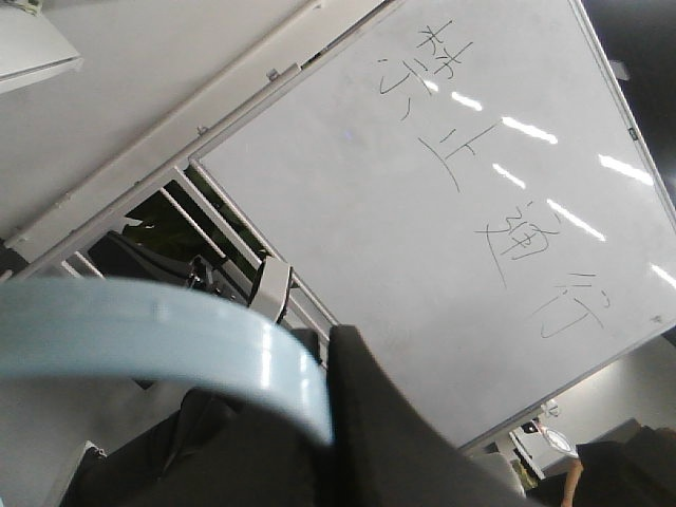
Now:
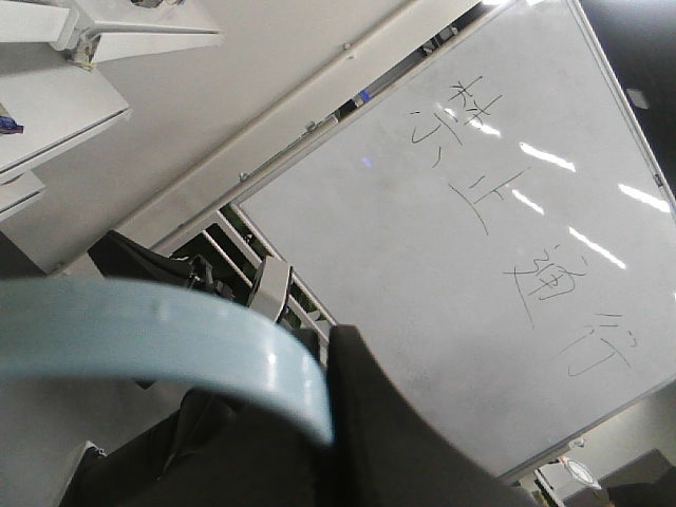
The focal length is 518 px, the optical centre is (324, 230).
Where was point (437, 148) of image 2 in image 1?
[407, 99]
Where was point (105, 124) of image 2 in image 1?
[49, 70]
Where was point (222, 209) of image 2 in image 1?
[181, 165]
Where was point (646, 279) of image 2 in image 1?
[621, 237]
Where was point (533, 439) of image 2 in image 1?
[506, 402]
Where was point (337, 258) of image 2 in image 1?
[304, 216]
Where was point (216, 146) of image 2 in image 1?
[178, 103]
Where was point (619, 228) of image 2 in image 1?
[593, 184]
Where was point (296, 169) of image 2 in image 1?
[258, 121]
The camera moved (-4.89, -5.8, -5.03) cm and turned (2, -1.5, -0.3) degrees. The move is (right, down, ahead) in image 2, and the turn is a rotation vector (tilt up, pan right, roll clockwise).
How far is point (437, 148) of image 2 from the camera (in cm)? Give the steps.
Match in image 1: (407, 99)
Lens distortion: small
With the camera's turn undone = (407, 99) rotated by (-2, 1.5, 0.3) degrees = (421, 118)
Disparity in y = 118 − 148 = -30 px
Pixels from centre = 118 − 230 = -112 px
Depth = (focal length × move down − pixels from centre × move ahead) ÷ disparity = (518 × (-5.8) − (-112) × (-5.03)) ÷ (-30) = (-3004.4 − 563.36) ÷ (-30) = -3567.76 ÷ (-30) = 118.9 cm
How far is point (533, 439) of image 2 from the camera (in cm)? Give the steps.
Match in image 1: (506, 402)
Lens distortion: small
With the camera's turn undone = (506, 402) rotated by (-2, 1.5, 0.3) degrees = (523, 425)
Disparity in y = 425 − 439 = -14 px
Pixels from centre = 425 − 230 = 195 px
Depth = (focal length × move down − pixels from centre × move ahead) ÷ disparity = (518 × (-5.8) − 195 × (-5.03)) ÷ (-14) = (-3004.4 − (-980.85)) ÷ (-14) = -2023.55 ÷ (-14) = 144.5 cm
